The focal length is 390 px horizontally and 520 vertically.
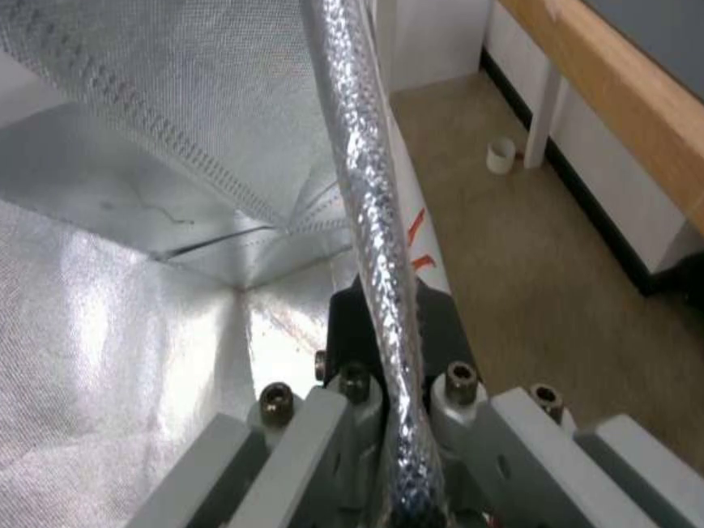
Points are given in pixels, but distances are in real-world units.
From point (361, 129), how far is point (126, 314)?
0.664 ft

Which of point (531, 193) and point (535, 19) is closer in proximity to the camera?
point (535, 19)

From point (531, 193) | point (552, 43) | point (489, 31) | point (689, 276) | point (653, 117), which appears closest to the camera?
point (653, 117)

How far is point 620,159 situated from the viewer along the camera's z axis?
991mm

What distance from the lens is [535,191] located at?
1185mm

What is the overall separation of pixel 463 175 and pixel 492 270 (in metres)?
0.299

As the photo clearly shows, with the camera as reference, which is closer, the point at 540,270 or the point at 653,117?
the point at 653,117

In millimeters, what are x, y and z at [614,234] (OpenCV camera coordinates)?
(700, -59, 1040)

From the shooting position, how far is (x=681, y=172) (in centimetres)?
15.8

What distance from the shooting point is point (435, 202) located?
1.193m

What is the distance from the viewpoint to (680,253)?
92.1 cm

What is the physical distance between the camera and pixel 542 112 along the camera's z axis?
114.2 centimetres

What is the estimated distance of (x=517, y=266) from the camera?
1.050 meters

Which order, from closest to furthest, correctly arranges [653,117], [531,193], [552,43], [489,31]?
[653,117]
[552,43]
[531,193]
[489,31]

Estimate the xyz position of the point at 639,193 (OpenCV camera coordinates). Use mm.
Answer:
(704, -131, 953)

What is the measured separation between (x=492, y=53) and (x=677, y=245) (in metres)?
0.837

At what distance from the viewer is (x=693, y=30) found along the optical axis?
0.194m

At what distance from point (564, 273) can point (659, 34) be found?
3.054ft

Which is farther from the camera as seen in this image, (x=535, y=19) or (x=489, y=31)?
(x=489, y=31)

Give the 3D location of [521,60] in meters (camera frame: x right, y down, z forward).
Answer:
(0.571, -0.517, 1.323)

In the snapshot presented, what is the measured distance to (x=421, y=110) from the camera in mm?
1431

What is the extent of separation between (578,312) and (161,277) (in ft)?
3.246

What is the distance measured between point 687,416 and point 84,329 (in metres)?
1.071
